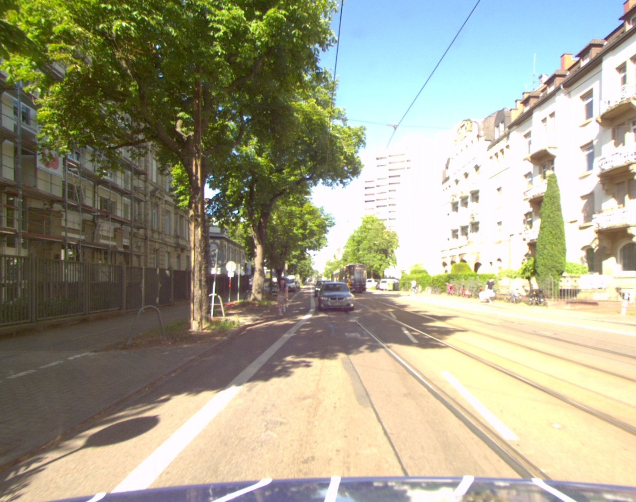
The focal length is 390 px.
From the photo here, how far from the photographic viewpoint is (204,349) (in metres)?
9.65

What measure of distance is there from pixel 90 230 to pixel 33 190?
6.59 metres

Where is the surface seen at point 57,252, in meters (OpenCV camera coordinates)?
(-13.44, 0.19, 21.13)

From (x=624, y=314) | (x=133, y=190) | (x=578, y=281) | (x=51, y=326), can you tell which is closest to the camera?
(x=51, y=326)

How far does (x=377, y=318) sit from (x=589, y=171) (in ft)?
71.0

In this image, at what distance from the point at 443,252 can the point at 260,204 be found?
34.6m

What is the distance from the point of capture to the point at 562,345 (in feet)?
30.2

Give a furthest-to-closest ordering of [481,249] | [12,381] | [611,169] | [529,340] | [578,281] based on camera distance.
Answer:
1. [481,249]
2. [578,281]
3. [611,169]
4. [529,340]
5. [12,381]

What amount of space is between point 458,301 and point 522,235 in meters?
11.8

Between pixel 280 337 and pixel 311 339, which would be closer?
pixel 311 339

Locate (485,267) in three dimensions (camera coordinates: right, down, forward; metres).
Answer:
(17.89, 1.86, 40.75)

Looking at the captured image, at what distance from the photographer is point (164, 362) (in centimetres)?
810

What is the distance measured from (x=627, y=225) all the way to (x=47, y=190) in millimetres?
30431

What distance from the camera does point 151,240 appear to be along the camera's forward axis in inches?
1293

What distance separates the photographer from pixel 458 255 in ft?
145

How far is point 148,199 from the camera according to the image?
32.7 m

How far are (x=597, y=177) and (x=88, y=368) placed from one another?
29.9 meters

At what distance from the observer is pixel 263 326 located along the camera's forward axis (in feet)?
47.4

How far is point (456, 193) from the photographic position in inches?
1912

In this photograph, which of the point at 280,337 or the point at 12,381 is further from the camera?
the point at 280,337

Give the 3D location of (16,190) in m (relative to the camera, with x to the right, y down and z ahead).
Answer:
(-12.28, -2.37, 16.97)

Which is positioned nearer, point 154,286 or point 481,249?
point 154,286

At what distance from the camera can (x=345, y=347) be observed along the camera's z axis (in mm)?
9278
